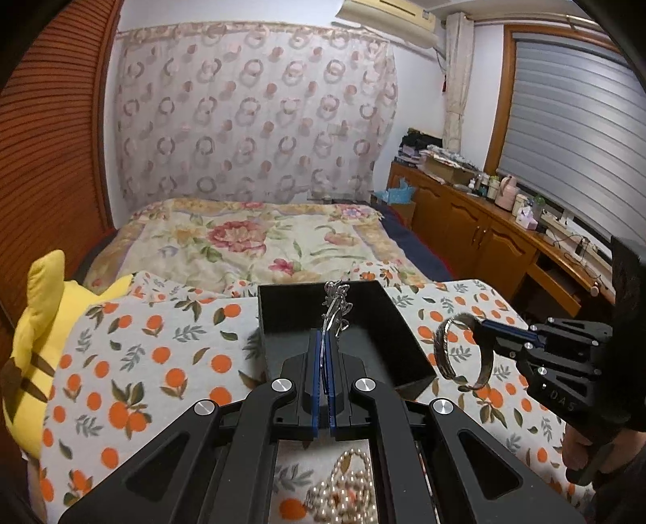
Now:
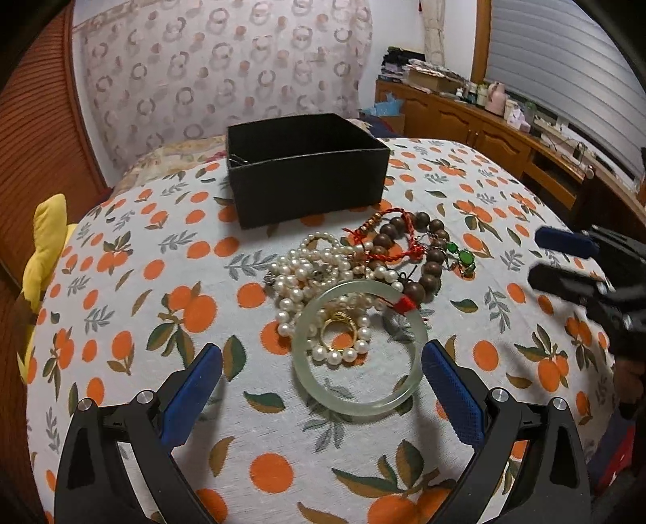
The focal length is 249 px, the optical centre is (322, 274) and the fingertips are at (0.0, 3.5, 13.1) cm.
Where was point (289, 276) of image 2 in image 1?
[329, 500]
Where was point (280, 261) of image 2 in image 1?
[319, 486]
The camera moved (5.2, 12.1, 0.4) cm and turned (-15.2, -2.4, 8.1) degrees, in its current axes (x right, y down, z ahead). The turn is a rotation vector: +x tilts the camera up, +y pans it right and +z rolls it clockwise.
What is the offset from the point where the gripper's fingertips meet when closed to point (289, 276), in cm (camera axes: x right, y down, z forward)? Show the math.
In image 1: (329, 500)
Lens distortion: too large to triangulate
Estimated depth: about 14.4 cm
Right of the camera = (x - centre x) * depth / focal length = (289 - 322) * 14.4 / 249 = -1.9 cm
Down from the camera = (y - centre y) * depth / focal length = (276 - 274) * 14.4 / 249 = 0.1 cm
From the fingertips = (right, down, depth) - fingertips = (-1.9, 0.1, 14.4) - (0.0, 3.5, 13.1) = (-1.9, -3.4, 1.3) cm
Between the fingers? no
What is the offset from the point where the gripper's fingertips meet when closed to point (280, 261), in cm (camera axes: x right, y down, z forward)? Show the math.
In image 1: (319, 486)
Lens distortion: too large to triangulate
Estimated depth: about 16.3 cm
Right of the camera = (x - centre x) * depth / focal length = (280 - 322) * 16.3 / 249 = -2.7 cm
Down from the camera = (y - centre y) * depth / focal length = (261 - 274) * 16.3 / 249 = -0.9 cm
From the fingertips = (right, down, depth) - fingertips = (-2.7, -0.9, 16.3) - (0.0, 3.5, 13.1) = (-2.7, -4.4, 3.2) cm
Between the fingers? no
